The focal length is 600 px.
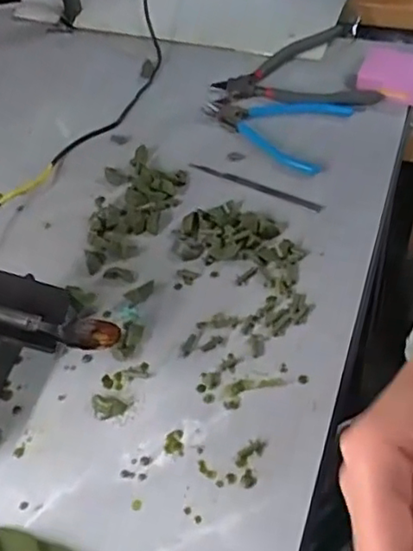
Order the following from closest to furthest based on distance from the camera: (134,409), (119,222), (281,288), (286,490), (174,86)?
(286,490), (134,409), (281,288), (119,222), (174,86)

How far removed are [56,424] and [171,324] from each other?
0.115 m

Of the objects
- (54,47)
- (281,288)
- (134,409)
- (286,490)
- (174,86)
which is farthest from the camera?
(54,47)

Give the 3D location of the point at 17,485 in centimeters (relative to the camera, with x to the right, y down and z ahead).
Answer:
(-13.1, 14.6, 42.2)

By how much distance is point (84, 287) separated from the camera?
0.530 m

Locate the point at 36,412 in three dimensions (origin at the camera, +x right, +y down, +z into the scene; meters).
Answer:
(-0.127, 0.102, 0.454)

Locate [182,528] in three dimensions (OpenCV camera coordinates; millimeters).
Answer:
(-15, 163, 388)

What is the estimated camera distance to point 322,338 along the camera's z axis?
457 millimetres

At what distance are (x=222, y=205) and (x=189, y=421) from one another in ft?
0.696

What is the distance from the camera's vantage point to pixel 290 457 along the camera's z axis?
0.405 m

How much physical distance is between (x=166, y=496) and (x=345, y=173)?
340 mm

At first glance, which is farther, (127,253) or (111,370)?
(127,253)

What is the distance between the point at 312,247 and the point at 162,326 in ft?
0.481

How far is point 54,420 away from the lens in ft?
1.468

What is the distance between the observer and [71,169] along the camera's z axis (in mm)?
624

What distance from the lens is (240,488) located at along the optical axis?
1.309 ft

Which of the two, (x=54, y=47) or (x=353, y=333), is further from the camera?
(x=54, y=47)

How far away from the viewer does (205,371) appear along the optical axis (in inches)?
17.95

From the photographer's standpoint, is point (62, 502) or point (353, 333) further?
point (353, 333)

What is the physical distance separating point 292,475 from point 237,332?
0.392 feet

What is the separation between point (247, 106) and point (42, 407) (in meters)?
0.378

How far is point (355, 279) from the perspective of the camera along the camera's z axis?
0.492 metres

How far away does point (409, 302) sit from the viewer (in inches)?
44.33
